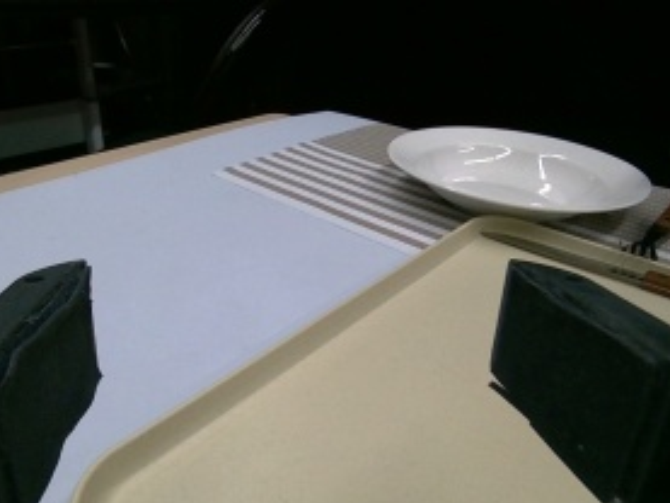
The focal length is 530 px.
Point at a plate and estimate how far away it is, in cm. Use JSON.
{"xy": [516, 175], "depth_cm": 50.5}
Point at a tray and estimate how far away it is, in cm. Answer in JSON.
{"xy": [349, 465], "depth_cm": 21.8}
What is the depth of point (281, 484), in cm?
20.9
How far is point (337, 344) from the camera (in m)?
0.287
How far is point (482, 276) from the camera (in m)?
0.355
